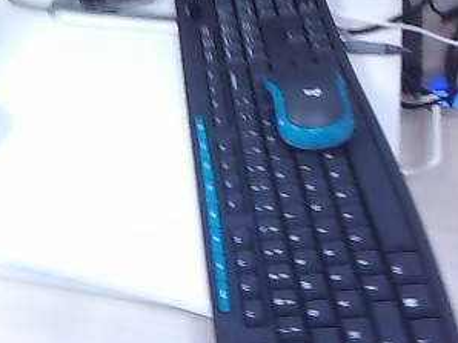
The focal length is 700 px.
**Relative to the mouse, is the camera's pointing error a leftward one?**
yes

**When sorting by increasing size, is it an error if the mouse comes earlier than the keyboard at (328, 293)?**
no

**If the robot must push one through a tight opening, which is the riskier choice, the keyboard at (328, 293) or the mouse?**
the keyboard

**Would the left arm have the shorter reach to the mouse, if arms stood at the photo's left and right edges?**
no

